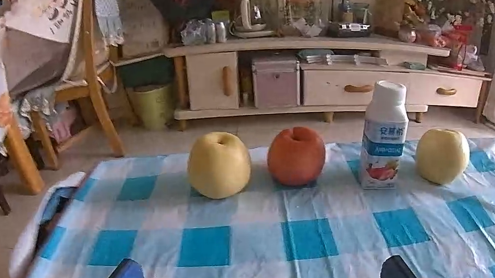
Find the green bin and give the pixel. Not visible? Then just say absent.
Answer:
(152, 106)
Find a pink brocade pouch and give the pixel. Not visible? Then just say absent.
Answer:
absent
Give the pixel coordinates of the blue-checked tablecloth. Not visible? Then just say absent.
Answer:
(263, 235)
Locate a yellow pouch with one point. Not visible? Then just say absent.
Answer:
absent
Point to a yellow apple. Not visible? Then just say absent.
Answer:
(219, 164)
